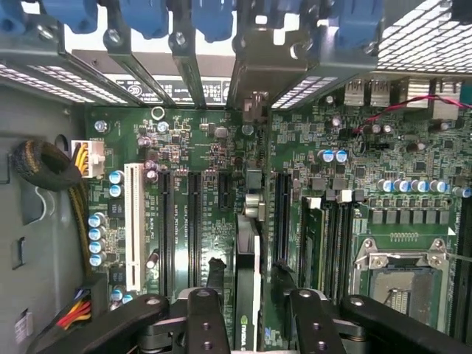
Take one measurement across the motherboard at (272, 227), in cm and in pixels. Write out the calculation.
Actual span ≈ 26.7 cm
Opposite edges: (93, 229), (458, 225)
Apparent span = √((458 − 93)² + (229 − 225)²) = 365 px
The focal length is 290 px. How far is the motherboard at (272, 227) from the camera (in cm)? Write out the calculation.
Distance = focal length × actual span / apparent span = 290 × 26.7 / 365 = 21.2 cm
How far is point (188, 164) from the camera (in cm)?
20.2
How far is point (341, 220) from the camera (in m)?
0.209
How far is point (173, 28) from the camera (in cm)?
8.8
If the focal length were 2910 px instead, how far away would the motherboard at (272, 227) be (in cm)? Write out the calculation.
Distance = focal length × actual span / apparent span = 2910 × 26.7 / 365 = 212.9 cm
